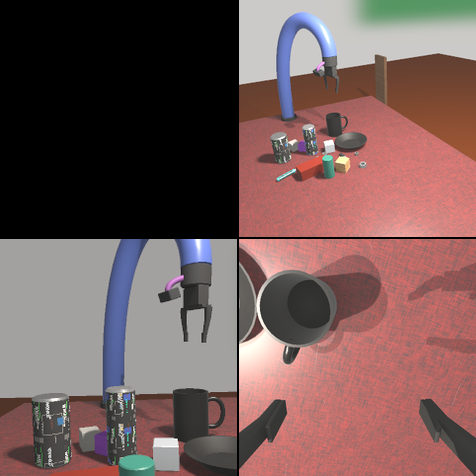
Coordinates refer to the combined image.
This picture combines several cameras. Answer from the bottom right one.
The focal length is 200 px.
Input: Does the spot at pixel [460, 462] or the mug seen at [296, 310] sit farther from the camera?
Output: The spot at pixel [460, 462].
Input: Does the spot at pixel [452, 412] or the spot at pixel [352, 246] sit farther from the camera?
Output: The spot at pixel [452, 412].
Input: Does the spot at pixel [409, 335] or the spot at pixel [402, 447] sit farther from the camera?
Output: The spot at pixel [402, 447].
